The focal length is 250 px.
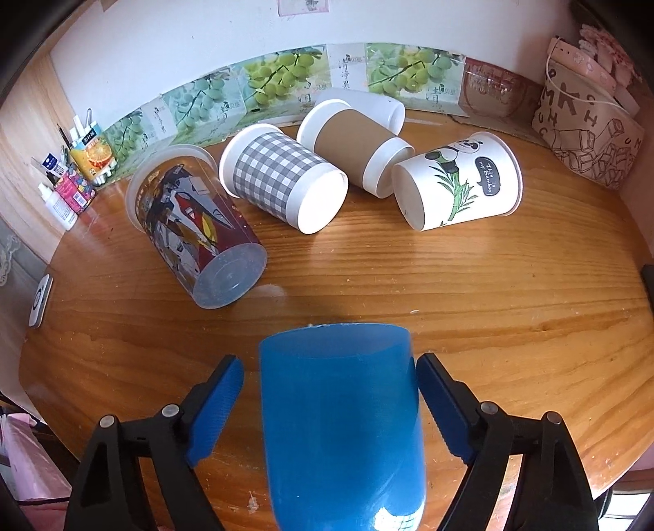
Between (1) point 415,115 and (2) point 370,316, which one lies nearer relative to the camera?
(2) point 370,316

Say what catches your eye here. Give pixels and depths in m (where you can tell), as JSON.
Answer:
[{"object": "panda cup", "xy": [462, 180], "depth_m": 0.135}, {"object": "clear printed cup", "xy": [196, 229]}, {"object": "grey checked cup", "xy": [282, 178], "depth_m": 0.149}, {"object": "blue plastic cup", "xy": [341, 413], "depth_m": 0.083}, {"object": "brown-sleeved cup", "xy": [352, 143], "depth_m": 0.166}]

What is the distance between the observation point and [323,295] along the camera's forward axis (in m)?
0.165

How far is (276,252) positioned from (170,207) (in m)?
0.085

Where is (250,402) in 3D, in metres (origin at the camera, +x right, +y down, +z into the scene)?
(-0.048, 0.069, 0.136)

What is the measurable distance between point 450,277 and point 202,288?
0.521ft

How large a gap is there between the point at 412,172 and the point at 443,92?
31.4 cm

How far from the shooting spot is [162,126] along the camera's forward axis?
13.32 inches

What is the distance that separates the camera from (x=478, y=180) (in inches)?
5.27

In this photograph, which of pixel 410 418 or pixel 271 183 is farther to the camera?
pixel 271 183

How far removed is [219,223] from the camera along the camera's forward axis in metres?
0.130

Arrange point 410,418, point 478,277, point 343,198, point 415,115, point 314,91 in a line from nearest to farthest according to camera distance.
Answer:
point 410,418, point 478,277, point 343,198, point 415,115, point 314,91

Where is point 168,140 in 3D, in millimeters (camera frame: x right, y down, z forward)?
(-317, -289, 352)

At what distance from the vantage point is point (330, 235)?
0.188 meters

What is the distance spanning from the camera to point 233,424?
0.129 m

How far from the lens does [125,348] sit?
6.25 inches

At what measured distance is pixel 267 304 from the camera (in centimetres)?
16.5

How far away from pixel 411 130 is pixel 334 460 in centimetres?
33.2
